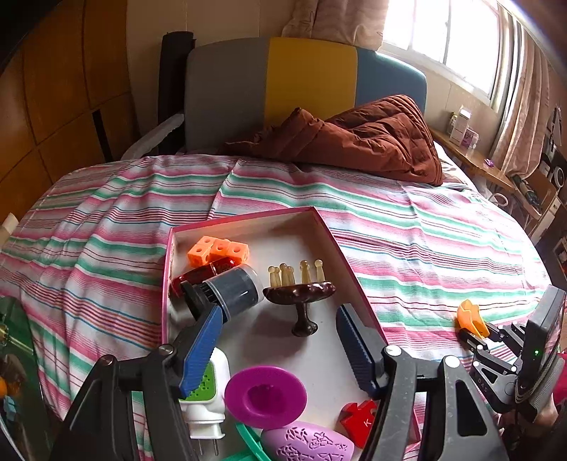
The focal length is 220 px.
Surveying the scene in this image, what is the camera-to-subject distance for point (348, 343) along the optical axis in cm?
8.7

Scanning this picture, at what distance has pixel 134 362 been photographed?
0.062 m

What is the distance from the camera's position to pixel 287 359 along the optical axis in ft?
0.591

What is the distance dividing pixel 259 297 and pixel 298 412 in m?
0.112

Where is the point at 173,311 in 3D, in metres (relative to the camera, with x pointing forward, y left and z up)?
(0.197, 0.107, -0.065)

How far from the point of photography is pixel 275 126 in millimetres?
826

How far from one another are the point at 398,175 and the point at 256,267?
377mm

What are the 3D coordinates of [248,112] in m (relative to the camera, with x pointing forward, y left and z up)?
(0.792, 0.127, 0.575)

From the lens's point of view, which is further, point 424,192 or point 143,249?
point 424,192

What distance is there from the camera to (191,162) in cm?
41.9

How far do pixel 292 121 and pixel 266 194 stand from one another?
0.150 meters

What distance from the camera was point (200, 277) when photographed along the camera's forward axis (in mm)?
204

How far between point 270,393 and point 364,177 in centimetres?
41.2

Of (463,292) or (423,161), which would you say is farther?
(423,161)

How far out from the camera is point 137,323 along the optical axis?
0.194m

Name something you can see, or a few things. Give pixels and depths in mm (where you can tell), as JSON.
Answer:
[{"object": "black cap", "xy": [230, 290], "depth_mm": 177}, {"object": "dark red bottle", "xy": [201, 275]}, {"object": "brown scalp massager", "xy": [301, 292], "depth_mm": 166}, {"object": "rumpled brown quilt", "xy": [361, 138]}, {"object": "window", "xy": [442, 32]}]

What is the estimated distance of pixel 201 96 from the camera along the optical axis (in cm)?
74.6

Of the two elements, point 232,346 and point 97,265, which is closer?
point 232,346
